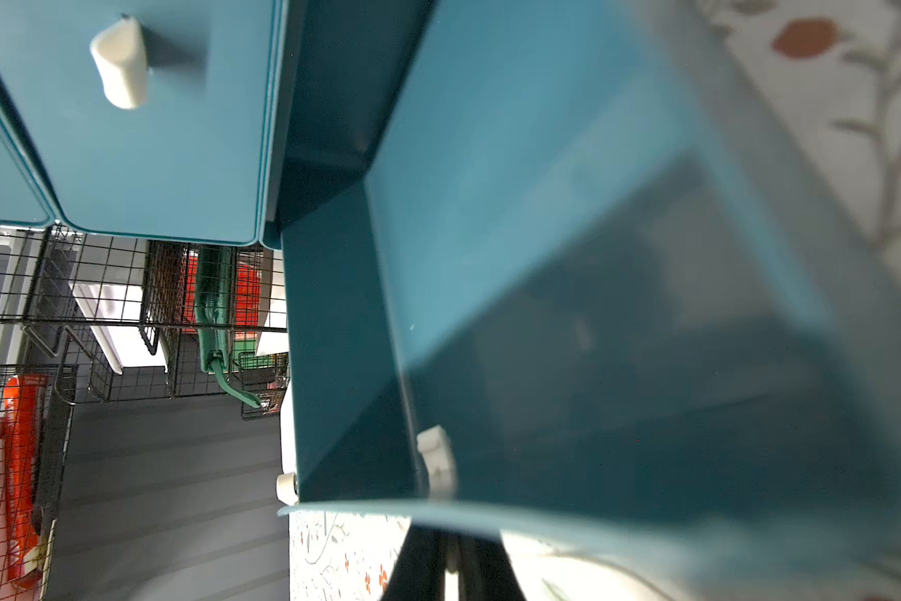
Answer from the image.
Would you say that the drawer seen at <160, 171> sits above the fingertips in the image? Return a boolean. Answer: True
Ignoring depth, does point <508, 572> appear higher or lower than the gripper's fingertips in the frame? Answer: Lower
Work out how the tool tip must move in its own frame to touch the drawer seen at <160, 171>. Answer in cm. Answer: left: 11.8, up: 7.1, forward: 8.0
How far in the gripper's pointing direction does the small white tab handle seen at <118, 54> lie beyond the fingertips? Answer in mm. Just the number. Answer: 45
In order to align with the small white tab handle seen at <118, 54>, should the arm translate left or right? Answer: left
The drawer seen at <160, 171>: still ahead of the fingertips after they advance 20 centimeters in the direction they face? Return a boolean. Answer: False
